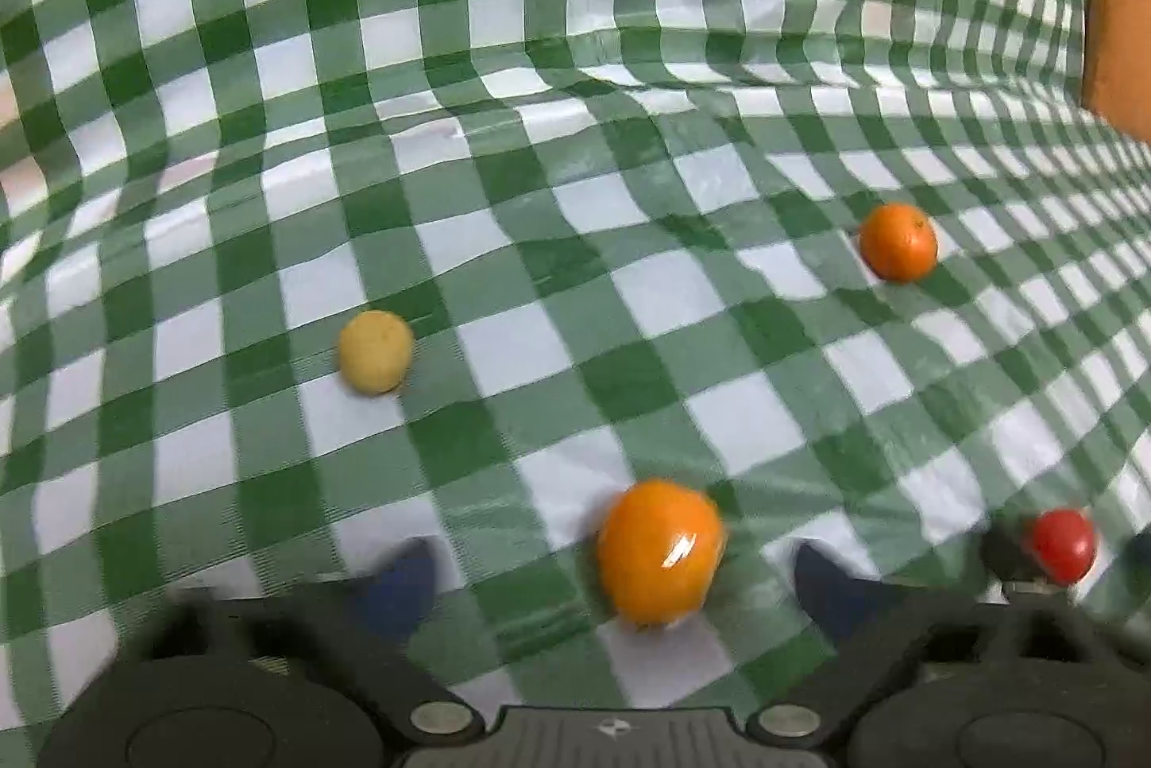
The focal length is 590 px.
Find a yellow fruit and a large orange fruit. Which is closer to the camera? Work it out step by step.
Yellow fruit: pixel (376, 351), depth ≈ 17.7 cm
Large orange fruit: pixel (660, 552), depth ≈ 15.0 cm
Depths: 15.0 < 17.7
Answer: large orange fruit
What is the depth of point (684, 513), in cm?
15.4
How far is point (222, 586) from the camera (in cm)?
14.1
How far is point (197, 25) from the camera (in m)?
0.197
